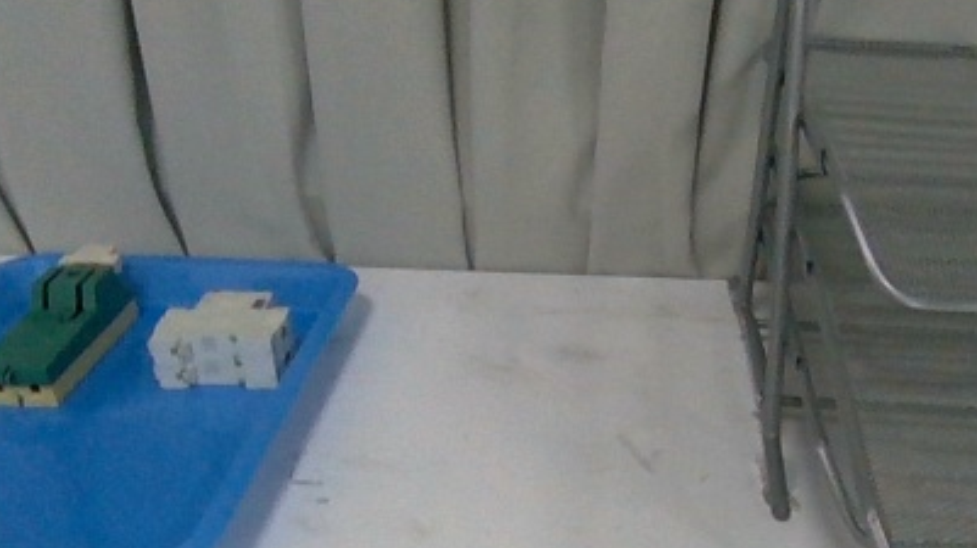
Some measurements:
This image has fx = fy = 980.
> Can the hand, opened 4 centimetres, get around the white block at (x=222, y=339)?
No.
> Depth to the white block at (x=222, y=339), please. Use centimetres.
It's roughly 60.5 centimetres from the lens.
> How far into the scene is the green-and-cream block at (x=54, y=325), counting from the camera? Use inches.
Maybe 24.6 inches.
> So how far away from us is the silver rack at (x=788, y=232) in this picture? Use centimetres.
I'd estimate 51.2 centimetres.
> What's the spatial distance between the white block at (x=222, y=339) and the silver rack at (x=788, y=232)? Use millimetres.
Roughly 350 millimetres in a straight line.
